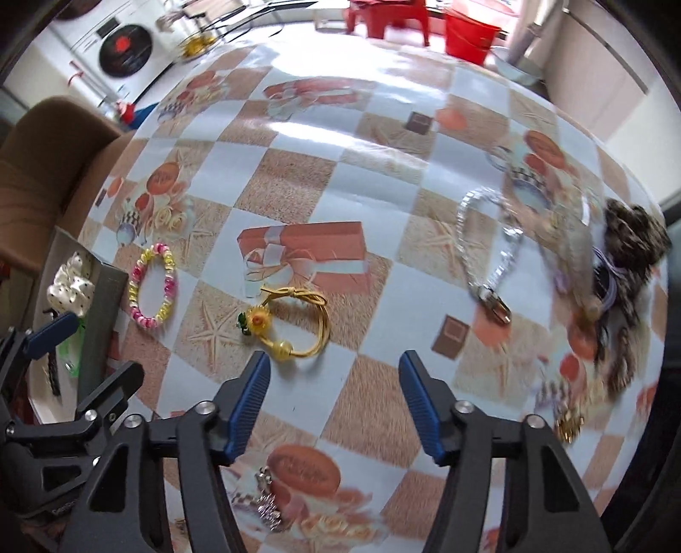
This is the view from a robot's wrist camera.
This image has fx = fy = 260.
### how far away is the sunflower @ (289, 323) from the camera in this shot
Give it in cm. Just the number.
17.1

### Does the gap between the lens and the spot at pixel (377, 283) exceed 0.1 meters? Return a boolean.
true

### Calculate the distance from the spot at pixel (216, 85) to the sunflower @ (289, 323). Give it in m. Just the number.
0.317

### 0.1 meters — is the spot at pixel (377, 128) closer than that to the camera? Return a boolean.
false

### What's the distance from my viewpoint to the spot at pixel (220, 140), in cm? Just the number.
21.2

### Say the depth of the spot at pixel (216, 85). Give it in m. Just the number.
0.234

